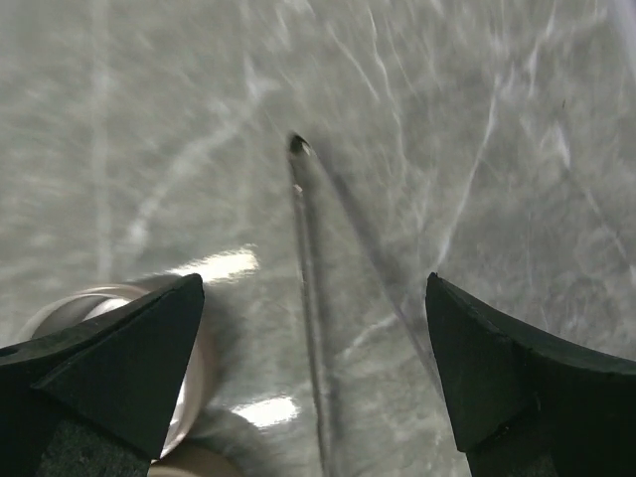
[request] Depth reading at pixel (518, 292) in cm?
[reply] 26.8 centimeters.
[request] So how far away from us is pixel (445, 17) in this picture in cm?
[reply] 27.8 centimeters.
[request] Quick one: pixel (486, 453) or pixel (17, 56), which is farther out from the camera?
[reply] Pixel (17, 56).
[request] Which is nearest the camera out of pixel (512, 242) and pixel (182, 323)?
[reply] Pixel (182, 323).
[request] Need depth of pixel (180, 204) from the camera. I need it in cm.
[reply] 28.7 centimeters.
